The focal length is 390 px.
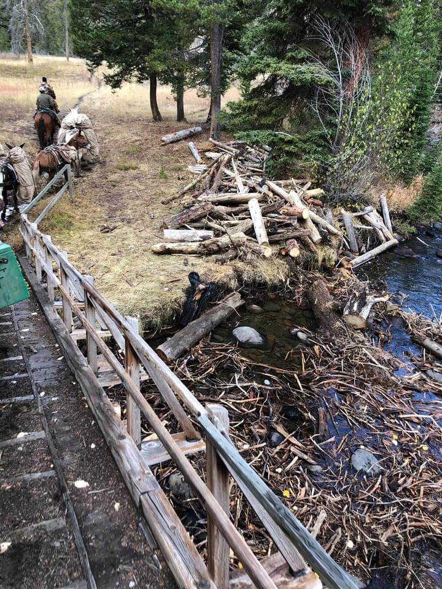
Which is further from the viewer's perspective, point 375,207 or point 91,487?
point 375,207

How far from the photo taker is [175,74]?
21391 mm

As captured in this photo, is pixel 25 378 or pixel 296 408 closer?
pixel 25 378

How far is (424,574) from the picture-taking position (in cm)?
417

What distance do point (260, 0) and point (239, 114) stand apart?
206 inches

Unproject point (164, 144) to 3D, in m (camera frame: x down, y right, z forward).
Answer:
(-7.31, -2.77, 18.83)

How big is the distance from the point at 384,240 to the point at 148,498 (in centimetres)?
1323

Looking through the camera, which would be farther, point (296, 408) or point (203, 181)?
point (203, 181)

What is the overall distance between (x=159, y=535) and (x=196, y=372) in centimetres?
409

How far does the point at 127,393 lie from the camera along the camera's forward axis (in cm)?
364

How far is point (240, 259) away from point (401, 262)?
6.38 meters

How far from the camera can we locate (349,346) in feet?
25.4

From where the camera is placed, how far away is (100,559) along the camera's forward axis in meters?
2.73

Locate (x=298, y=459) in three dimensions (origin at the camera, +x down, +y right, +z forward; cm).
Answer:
(232, 108, 541)

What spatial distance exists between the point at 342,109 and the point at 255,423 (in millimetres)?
11930

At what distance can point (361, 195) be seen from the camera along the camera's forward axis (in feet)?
49.2

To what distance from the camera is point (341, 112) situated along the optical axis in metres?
13.4

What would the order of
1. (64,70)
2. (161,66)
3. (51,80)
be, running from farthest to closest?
(64,70), (51,80), (161,66)

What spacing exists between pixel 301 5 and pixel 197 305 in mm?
11382

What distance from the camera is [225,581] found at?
2.41 m

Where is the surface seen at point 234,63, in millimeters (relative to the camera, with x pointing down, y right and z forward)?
(-11368, 649, 19016)

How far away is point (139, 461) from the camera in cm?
336

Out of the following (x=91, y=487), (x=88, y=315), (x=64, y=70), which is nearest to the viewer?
(x=91, y=487)
